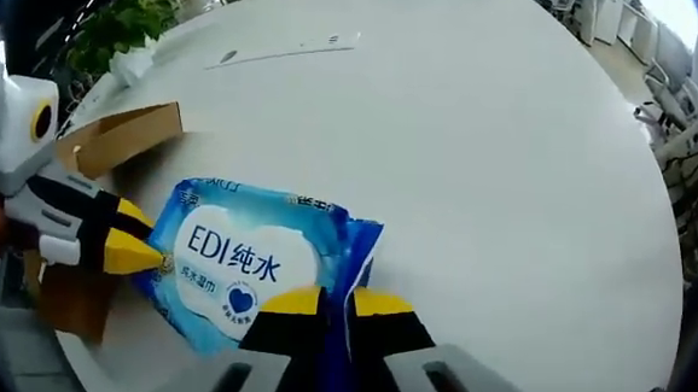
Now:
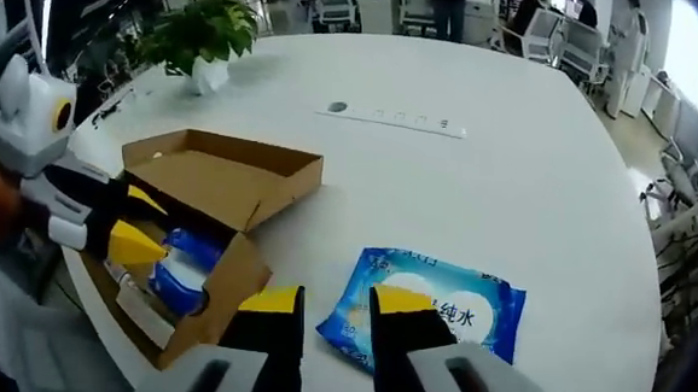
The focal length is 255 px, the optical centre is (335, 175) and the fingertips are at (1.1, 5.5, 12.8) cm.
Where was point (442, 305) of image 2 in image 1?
[235, 248]
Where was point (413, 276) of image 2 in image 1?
[214, 209]
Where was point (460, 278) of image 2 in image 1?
[270, 206]
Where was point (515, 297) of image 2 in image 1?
[355, 231]
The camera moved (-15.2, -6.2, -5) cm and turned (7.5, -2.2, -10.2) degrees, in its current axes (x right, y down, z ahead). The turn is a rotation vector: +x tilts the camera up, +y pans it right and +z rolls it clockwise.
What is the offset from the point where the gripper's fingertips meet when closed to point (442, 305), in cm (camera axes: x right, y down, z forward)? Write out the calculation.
In image 1: (235, 248)
Lens distortion: too large to triangulate
Estimated depth ≈ 18.6 cm
Right of the camera ≈ 9.3 cm
Down from the camera ≈ 11.3 cm
Offset = (right, down, depth) − fingertips = (9.3, 11.3, 18.6) − (1.1, 5.5, 12.8) = (8.2, 5.8, 5.8) cm
Between the fingers? no
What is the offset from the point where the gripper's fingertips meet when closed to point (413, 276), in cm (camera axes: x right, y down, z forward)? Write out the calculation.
In image 1: (214, 209)
Lens distortion: too large to triangulate
Estimated depth ≈ 21.0 cm
Right of the camera ≈ 7.1 cm
Down from the camera ≈ 9.2 cm
Offset = (right, down, depth) − fingertips = (7.1, 9.2, 21.0) − (1.1, 5.5, 12.8) = (6.0, 3.7, 8.2) cm
Between the fingers? no
